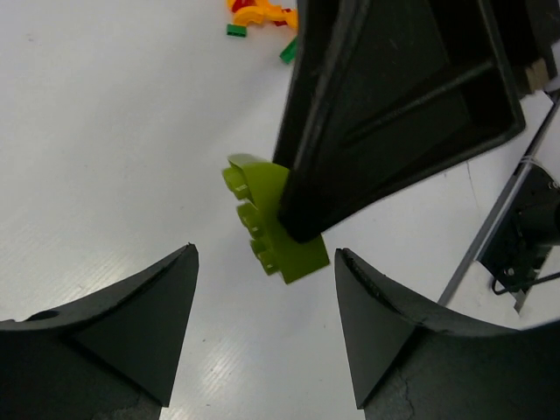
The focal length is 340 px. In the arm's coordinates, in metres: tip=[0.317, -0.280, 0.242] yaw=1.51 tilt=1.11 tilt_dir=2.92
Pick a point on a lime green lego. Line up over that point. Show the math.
Lime green lego: pixel (255, 179)
Where the gripper would land: (265, 252)
Offset right in the picture ≈ -0.013 m
Offset up in the picture ≈ 0.020 m
Picture right, in the arm's axes = (cos(yaw), sin(yaw)) = (cos(1.51), sin(1.51)) = (0.061, 0.998)
Picture up, in the arm's axes = (-sin(yaw), cos(yaw)) = (-0.998, 0.061)
Move = offset right * picture right + offset up * picture up = -0.013 * (0.061, 0.998) + 0.020 * (-0.998, 0.061) = (-0.021, -0.012) m
New position = tip + move = (0.317, -0.280) + (-0.021, -0.012) = (0.296, -0.292) m
Distance to move = sqrt((-0.021)^2 + (-0.012)^2) = 0.024 m
Already lined up (within 0.02 m)? 0.024 >= 0.02, so no
